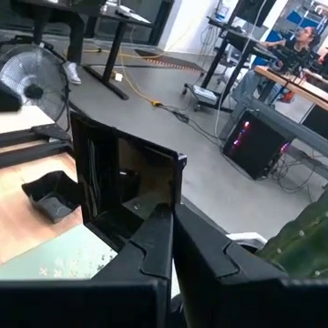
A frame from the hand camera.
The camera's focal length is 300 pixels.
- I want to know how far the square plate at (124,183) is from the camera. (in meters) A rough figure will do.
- Somewhere near 0.13 m.
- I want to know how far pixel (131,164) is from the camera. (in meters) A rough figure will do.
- Somewhere near 0.13 m.
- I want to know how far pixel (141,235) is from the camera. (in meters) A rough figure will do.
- Somewhere near 0.08 m.
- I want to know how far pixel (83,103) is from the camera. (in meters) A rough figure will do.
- Somewhere near 2.68 m.
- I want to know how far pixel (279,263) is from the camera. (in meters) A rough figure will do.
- Somewhere near 0.30 m.
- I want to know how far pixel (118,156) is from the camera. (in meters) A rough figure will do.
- Somewhere near 0.13 m.
